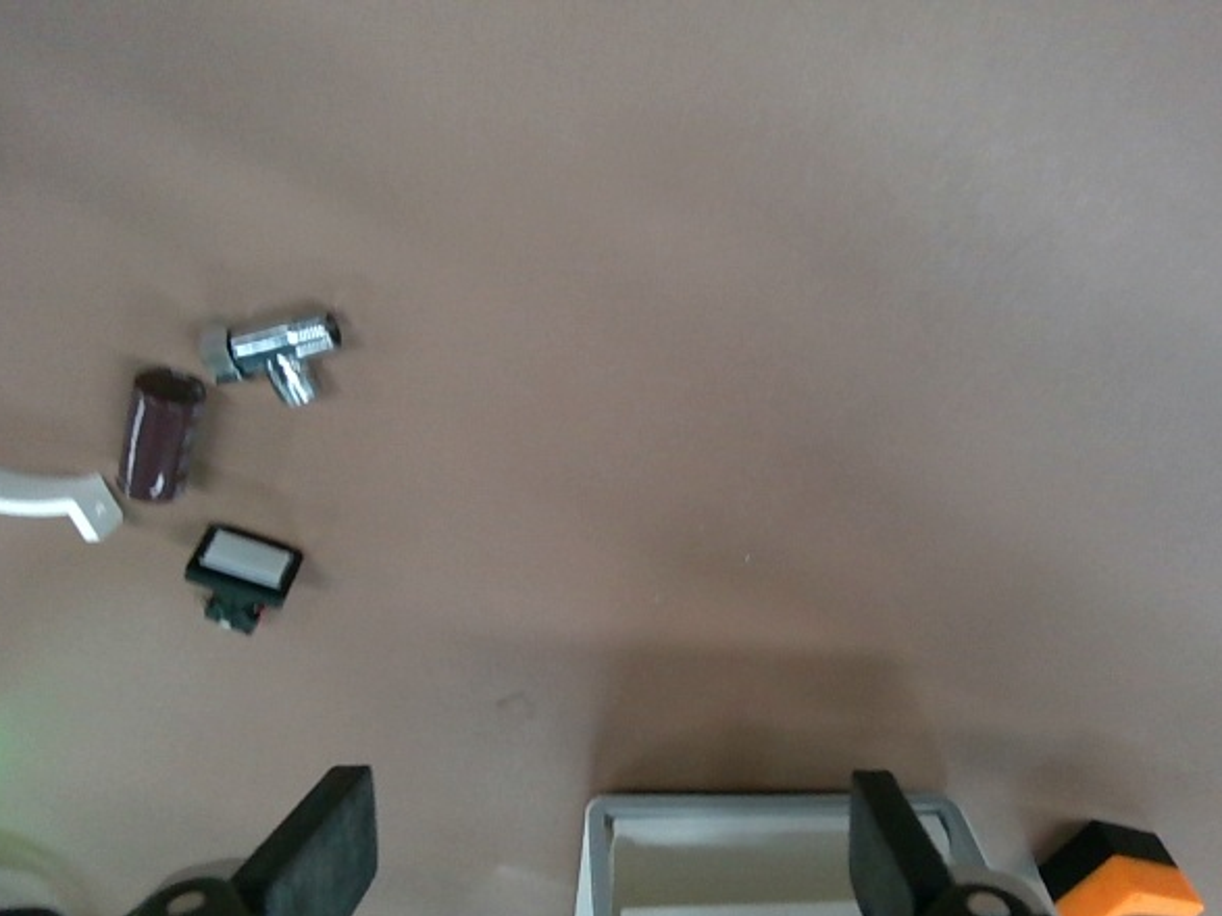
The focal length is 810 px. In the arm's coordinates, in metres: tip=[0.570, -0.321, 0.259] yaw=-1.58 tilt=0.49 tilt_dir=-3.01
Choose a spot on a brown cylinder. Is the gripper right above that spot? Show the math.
Brown cylinder: pixel (163, 411)
Where the gripper would land: (594, 339)
Offset right in the picture: about -0.198 m
Offset up in the picture: about -0.015 m
Picture right, in the arm's axes = (cos(yaw), sin(yaw)) = (cos(-1.58), sin(-1.58)) = (-0.009, -1.000)
Picture up, in the arm's axes = (-sin(yaw), cos(yaw)) = (1.000, -0.009)
Move = offset right * picture right + offset up * picture up = -0.198 * (-0.009, -1.000) + (-0.015) * (1.000, -0.009) = (-0.013, 0.198) m
New position = tip + move = (0.570, -0.321) + (-0.013, 0.198) = (0.557, -0.123) m
Distance to move = sqrt((-0.013)^2 + 0.198^2) = 0.198 m
Lined up (within 0.02 m)? 0.198 >= 0.02, so no
